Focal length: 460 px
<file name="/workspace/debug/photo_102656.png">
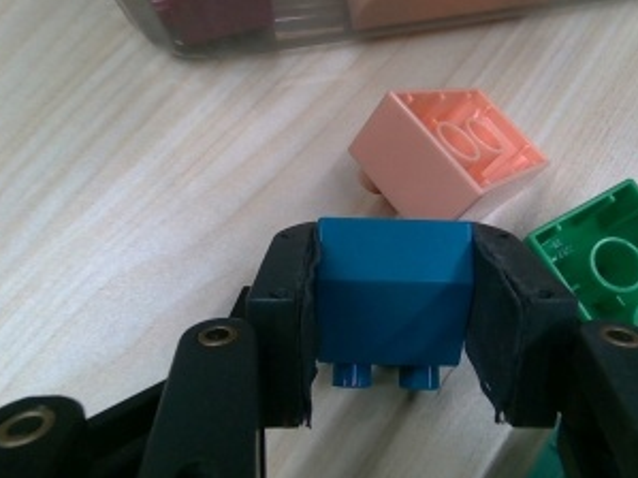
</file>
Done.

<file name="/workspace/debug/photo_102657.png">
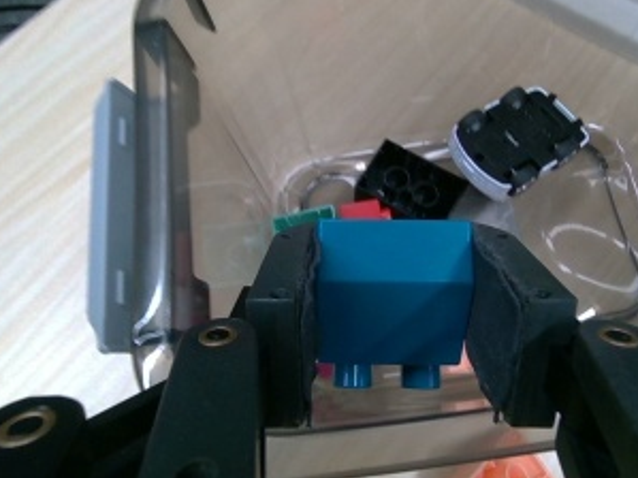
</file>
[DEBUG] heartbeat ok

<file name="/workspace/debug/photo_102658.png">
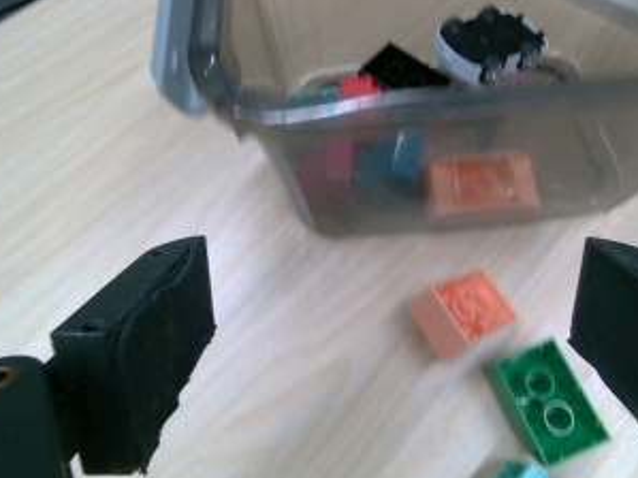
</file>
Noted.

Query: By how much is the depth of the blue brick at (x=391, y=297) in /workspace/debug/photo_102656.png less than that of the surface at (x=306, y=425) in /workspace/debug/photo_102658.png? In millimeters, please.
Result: 144 mm
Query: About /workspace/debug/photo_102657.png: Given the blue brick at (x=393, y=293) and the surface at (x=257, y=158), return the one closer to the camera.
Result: the blue brick at (x=393, y=293)
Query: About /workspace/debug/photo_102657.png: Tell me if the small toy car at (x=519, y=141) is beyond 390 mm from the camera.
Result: nope
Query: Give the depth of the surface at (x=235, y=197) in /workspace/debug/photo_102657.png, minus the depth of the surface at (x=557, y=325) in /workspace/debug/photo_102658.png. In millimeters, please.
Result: -48 mm
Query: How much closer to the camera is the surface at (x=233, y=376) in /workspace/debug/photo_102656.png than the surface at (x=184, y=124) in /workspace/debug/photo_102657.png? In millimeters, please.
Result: 80 mm
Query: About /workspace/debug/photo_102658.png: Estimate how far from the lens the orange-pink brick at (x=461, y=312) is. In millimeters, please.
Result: 222 mm
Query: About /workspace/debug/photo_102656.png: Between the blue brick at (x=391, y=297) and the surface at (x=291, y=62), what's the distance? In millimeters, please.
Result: 98 mm
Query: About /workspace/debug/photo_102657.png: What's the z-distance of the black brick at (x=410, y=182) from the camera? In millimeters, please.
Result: 230 mm
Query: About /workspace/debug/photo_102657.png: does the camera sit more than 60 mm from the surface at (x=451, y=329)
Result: yep
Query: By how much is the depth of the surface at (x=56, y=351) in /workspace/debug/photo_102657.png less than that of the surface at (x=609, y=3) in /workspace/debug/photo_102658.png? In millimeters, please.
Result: 67 mm
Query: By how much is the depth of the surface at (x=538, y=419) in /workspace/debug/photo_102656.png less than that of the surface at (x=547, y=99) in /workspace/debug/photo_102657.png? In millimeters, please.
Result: 147 mm
